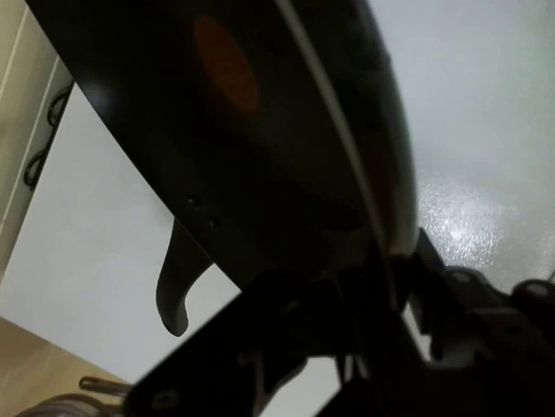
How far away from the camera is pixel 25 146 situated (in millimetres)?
639

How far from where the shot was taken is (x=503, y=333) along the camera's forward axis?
0.09 meters

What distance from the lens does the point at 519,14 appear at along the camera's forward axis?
1.571ft

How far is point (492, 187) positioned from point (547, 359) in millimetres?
489

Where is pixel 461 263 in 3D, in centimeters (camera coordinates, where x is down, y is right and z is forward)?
(6.7, 22.4, 55.4)

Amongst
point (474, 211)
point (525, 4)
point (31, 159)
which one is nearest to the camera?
point (525, 4)

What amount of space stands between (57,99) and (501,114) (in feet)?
1.86

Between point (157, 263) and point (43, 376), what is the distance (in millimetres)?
694

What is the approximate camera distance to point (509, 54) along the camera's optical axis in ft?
1.61

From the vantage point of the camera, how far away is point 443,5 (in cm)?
48.7

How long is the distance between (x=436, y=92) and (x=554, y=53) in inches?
5.09

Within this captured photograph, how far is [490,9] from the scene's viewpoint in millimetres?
482

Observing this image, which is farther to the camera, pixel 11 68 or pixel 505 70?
pixel 11 68

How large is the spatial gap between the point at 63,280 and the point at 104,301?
60 millimetres

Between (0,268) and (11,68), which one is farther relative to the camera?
(0,268)

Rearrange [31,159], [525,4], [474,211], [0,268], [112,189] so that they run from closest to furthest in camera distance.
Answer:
[525,4]
[474,211]
[112,189]
[31,159]
[0,268]

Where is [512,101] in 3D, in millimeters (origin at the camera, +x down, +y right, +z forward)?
(-120, 263, 502)

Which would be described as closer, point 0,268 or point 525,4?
point 525,4

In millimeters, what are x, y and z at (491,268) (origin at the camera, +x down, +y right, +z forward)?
(73, 261, 551)

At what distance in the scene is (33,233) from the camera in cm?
62.2

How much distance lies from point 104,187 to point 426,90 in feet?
1.32

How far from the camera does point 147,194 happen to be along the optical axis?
585 mm

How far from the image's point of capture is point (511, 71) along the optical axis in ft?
1.62
